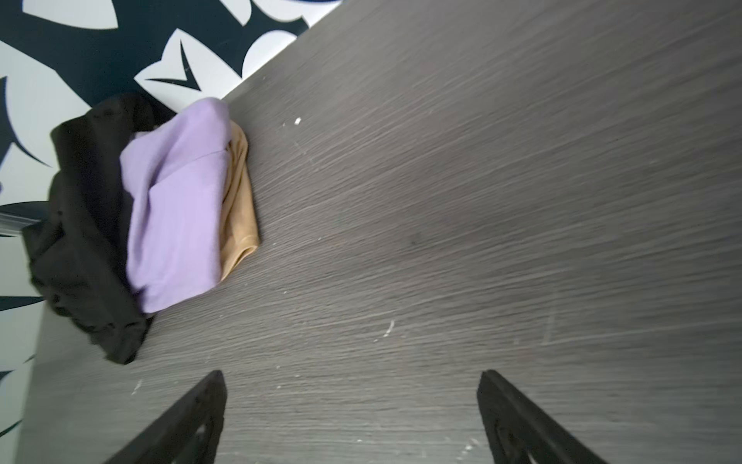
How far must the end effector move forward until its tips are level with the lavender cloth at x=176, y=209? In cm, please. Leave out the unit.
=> 19.4
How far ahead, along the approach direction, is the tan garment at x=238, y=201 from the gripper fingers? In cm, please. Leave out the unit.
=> 20.8
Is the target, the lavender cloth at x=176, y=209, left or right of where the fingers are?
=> left
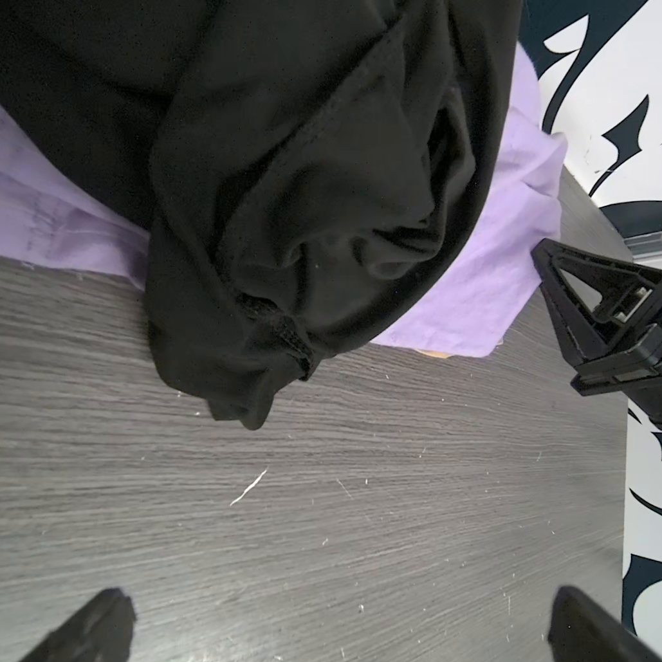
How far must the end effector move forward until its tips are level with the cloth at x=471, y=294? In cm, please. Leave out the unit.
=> 21.9
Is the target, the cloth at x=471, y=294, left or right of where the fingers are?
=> right
